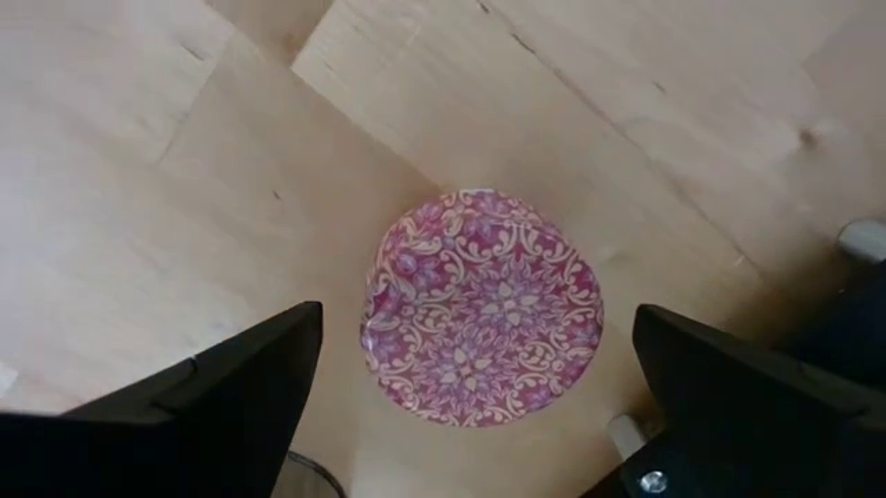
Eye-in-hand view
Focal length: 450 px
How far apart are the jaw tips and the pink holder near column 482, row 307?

0.011 m.

